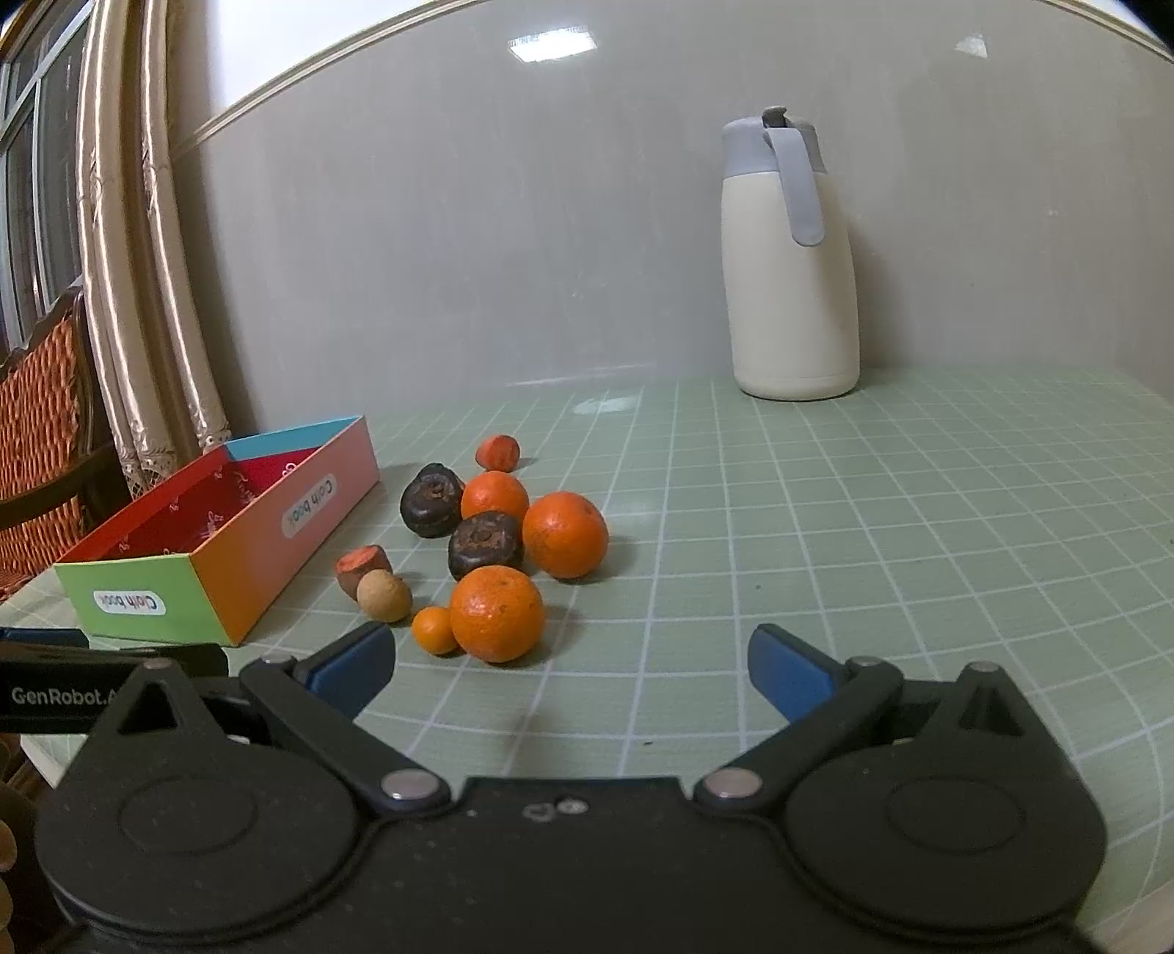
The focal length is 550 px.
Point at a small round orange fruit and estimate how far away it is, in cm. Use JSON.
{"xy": [430, 627], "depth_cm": 22.1}
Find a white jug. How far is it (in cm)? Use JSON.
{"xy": [789, 190], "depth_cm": 35.1}
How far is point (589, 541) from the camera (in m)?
0.25
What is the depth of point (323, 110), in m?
0.55
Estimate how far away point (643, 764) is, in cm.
15.5
